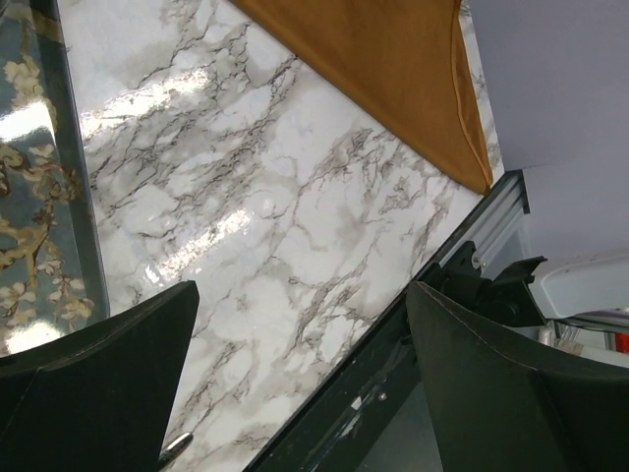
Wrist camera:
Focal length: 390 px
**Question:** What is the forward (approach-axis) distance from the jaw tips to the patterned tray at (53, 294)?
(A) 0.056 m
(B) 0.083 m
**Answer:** (A)

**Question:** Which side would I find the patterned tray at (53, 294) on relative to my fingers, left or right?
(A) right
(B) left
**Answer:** (B)

